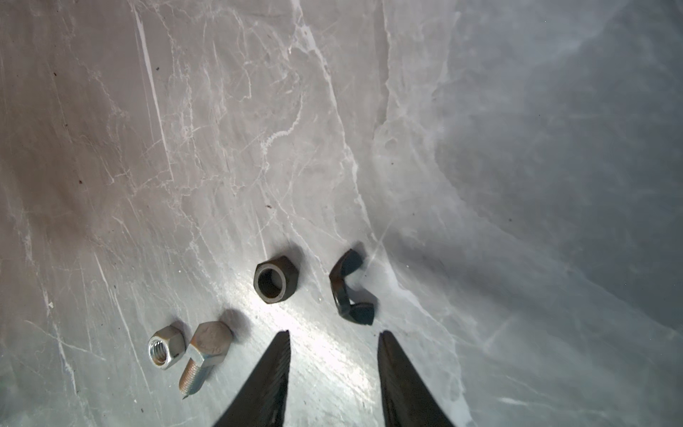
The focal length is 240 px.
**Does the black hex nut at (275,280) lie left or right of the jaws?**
Left

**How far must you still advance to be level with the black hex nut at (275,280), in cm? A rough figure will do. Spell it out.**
Six centimetres

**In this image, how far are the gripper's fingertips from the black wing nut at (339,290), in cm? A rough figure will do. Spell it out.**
Three centimetres

